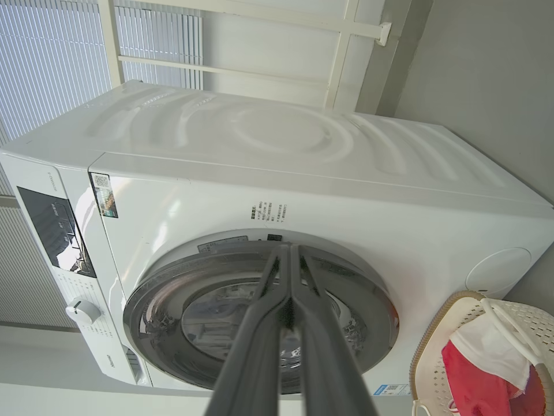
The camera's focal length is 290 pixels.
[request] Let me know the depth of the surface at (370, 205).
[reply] 39.5 centimeters.
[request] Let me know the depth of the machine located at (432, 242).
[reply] 43.1 centimeters.
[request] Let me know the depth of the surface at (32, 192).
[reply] 39.7 centimeters.
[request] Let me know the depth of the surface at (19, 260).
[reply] 164.9 centimeters.
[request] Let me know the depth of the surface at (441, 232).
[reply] 42.1 centimeters.
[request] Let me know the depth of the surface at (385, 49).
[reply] 99.6 centimeters.
